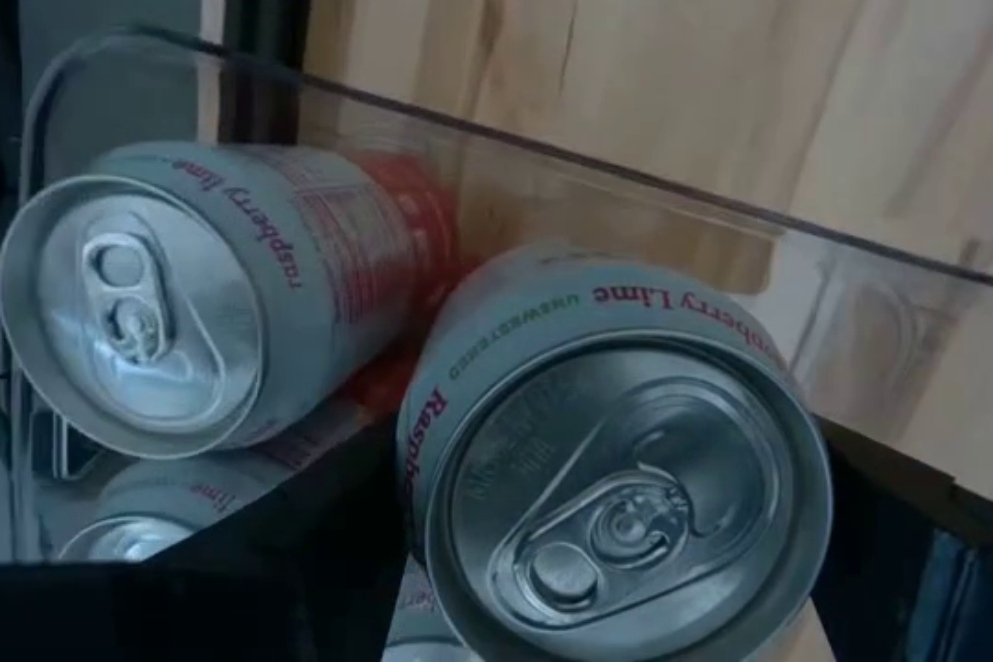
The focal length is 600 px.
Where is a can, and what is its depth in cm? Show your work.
Location: (609, 447)
Opposite edges: (399, 452), (824, 452)
Span in the image = 824 − 399 = 425 px
Physical span ≈ 6.0 cm
Distance = focal length × physical span / span in the image = 600 × 6.0 / 425 = 8.5 cm
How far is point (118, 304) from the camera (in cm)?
11.3
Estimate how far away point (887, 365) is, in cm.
21.3
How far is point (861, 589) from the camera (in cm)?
7.8
